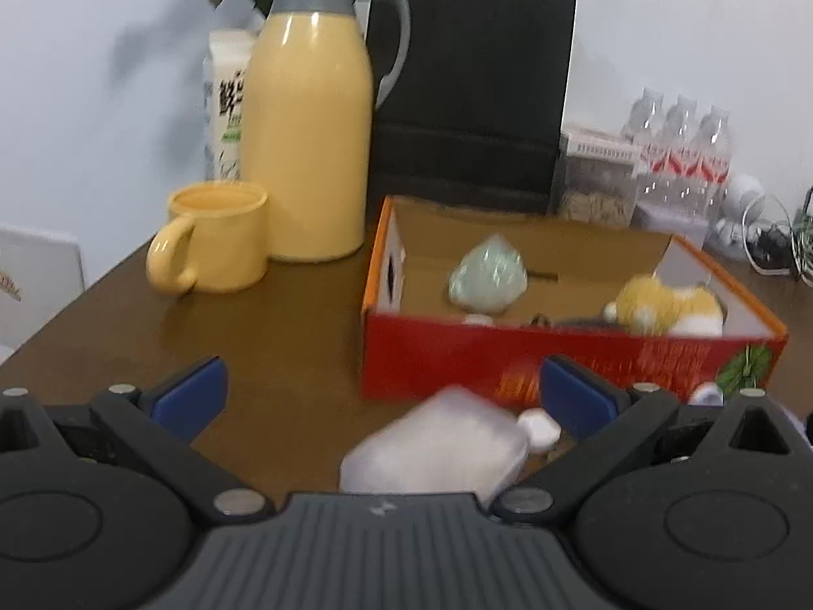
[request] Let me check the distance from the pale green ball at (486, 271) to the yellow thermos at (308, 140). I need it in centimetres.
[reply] Estimated: 20.9 cm.
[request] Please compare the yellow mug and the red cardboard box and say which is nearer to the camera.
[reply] The red cardboard box is in front.
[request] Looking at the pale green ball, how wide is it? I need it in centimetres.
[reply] It measures about 7.3 cm.
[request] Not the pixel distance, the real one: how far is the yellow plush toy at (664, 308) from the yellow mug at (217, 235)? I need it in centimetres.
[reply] Roughly 39.3 cm in a straight line.
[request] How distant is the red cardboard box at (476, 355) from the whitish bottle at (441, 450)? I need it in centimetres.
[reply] Approximately 8.0 cm.
